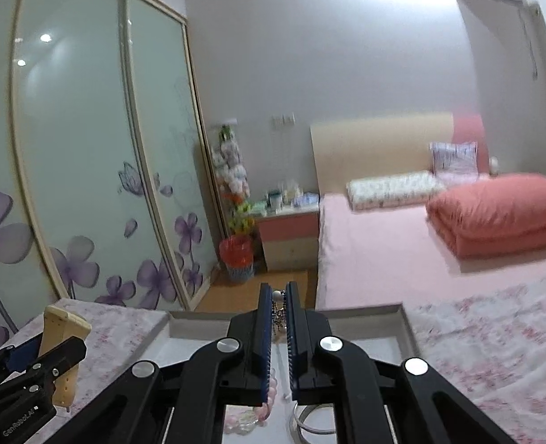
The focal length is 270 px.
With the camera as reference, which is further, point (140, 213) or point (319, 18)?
point (319, 18)

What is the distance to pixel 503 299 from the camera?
273mm

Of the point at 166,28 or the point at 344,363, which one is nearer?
the point at 344,363

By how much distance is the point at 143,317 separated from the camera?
1.385ft

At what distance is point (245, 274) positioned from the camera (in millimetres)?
2015

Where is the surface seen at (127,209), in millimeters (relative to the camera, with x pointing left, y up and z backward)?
(769, 64, -1307)

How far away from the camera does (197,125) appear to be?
212.8cm

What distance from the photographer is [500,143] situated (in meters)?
1.704

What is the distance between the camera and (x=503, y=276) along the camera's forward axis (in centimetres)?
73.5

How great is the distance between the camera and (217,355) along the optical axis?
0.243ft

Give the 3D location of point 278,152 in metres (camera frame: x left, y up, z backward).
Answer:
(-0.040, 0.551, -2.146)

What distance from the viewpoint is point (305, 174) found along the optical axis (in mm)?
2153

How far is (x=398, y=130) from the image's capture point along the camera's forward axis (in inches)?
72.69

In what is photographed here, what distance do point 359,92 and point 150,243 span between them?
181.3cm

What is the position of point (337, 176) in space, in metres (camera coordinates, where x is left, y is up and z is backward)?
(-0.492, 0.345, -2.038)

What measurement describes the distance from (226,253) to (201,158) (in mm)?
797

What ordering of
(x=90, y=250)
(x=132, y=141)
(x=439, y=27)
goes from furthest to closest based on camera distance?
1. (x=439, y=27)
2. (x=132, y=141)
3. (x=90, y=250)

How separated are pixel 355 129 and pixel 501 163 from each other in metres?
1.407

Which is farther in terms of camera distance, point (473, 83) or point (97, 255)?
point (473, 83)

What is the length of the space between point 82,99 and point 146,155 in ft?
1.762

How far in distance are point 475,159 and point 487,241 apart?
1257 mm

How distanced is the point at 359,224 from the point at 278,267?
804 millimetres

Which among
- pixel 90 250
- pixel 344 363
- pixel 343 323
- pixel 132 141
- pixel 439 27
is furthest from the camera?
pixel 439 27
